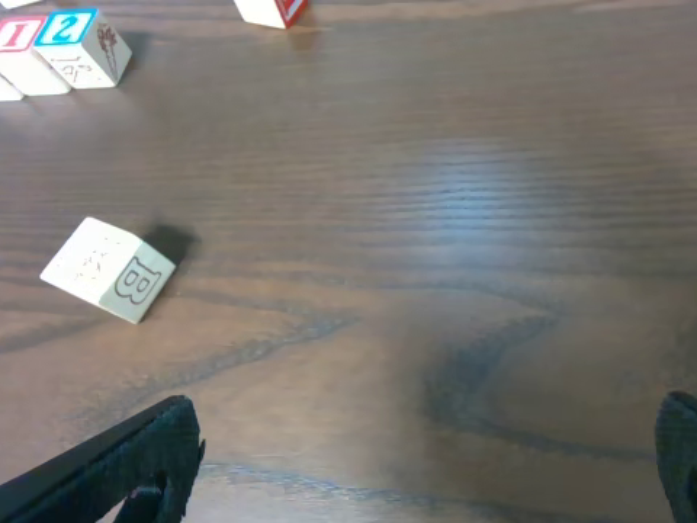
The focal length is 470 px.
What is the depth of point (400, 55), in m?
0.261
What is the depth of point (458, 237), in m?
0.206
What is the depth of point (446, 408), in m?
0.175
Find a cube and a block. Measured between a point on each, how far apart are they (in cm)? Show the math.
Cube: pixel (9, 53), depth ≈ 25.4 cm
Block: pixel (106, 268), depth ≈ 18.5 cm
Offset across the image ≈ 15.2 cm
Depth offset = 25.4 - 18.5 = 6.9 cm
Straight-line distance = √(offset across the image² + depth offset²) = √(15.2² + 6.9²) = 16.7 cm
